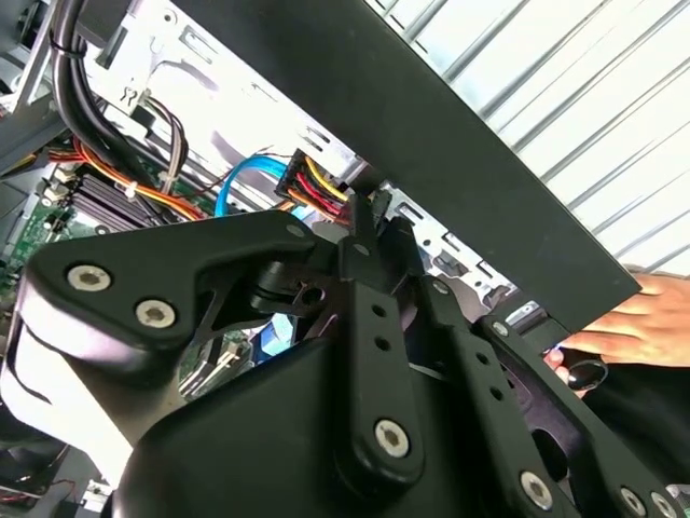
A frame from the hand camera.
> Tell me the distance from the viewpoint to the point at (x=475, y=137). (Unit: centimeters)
14
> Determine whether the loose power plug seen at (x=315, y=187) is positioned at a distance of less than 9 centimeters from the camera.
no
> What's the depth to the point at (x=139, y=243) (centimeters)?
8
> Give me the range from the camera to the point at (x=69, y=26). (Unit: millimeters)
151
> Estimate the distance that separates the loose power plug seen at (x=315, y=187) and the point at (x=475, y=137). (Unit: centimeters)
6
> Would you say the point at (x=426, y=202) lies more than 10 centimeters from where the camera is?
yes
